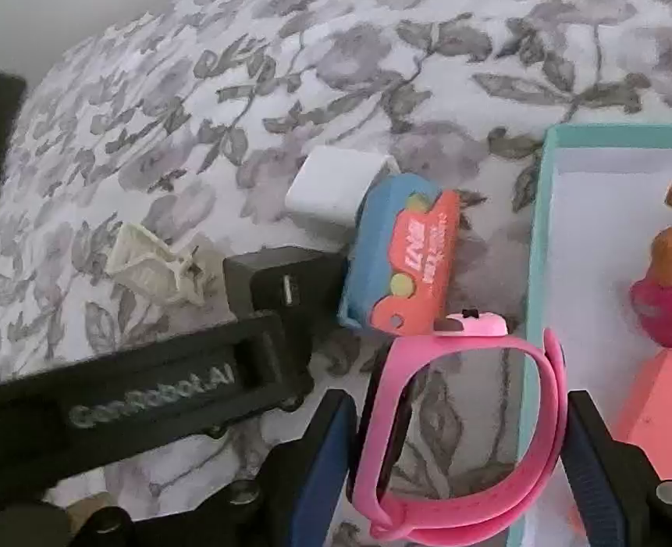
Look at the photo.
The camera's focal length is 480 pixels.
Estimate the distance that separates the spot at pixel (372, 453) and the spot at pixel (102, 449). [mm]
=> 61 mm
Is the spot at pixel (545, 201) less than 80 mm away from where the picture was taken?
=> No
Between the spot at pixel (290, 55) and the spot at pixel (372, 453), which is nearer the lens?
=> The spot at pixel (372, 453)
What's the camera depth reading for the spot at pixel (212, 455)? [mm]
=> 220 mm
